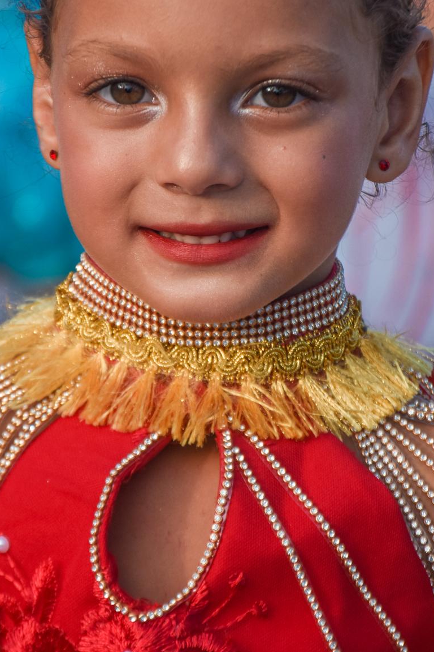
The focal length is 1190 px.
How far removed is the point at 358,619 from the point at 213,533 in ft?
0.57

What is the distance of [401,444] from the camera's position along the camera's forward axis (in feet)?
4.21

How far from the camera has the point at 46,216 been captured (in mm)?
2704

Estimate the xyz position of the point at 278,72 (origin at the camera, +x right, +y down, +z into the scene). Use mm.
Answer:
(58, -237, 1101)

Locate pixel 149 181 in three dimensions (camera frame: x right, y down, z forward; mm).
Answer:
(-65, -138, 1134)

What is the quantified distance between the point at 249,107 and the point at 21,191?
5.22ft

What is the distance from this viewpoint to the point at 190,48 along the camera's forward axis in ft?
3.54

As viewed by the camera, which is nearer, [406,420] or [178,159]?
[178,159]

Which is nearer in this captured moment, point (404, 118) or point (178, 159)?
point (178, 159)

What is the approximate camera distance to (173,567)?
4.07 feet

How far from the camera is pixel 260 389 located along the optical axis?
124cm

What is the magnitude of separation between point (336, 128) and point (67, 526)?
19.3 inches

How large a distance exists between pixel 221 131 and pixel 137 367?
0.29m

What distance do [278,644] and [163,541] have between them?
0.15m

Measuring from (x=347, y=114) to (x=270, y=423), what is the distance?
1.07 feet

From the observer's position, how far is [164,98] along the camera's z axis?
1.12 meters

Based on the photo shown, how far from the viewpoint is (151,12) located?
1087 millimetres

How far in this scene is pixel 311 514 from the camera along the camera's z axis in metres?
1.23

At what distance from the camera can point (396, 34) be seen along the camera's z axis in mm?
1232

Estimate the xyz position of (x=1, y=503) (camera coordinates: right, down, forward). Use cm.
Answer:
(-23, 19, 128)
